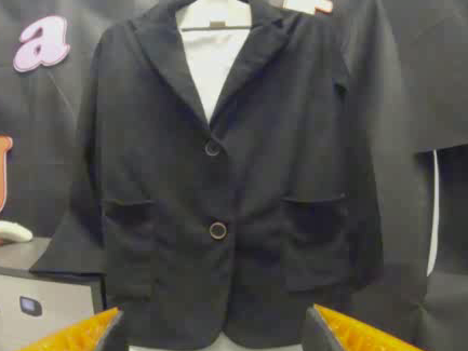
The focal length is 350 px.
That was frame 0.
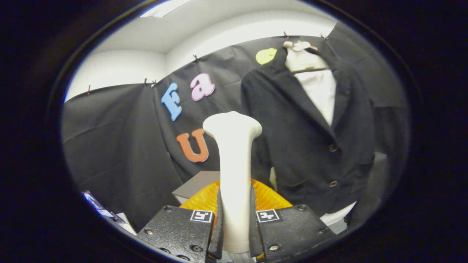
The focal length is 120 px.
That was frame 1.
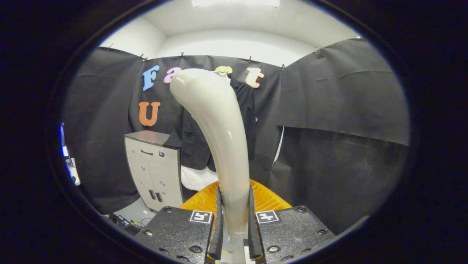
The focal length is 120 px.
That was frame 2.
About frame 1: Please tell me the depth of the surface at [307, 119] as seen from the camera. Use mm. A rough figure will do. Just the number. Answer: 241
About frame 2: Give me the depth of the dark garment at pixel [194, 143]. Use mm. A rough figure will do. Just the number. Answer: 630
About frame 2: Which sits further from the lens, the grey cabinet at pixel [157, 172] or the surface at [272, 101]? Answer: surface at [272, 101]
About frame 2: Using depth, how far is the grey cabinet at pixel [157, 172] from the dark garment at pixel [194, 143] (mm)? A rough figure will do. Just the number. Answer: 411
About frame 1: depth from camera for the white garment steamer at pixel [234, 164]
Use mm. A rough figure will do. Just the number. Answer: 112
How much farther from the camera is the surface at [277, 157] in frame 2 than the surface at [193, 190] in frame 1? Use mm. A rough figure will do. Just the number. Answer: 729
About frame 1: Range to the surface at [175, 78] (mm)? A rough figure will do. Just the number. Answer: 807
